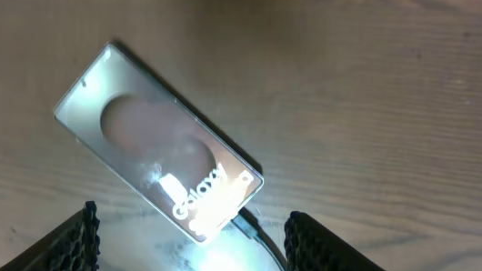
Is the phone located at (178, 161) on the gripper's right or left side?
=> left
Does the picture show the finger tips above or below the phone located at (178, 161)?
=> below
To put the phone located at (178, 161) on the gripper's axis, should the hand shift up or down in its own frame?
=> down
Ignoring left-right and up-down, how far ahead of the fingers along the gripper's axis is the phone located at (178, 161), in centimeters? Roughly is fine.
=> 13
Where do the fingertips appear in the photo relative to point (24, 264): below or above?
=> above
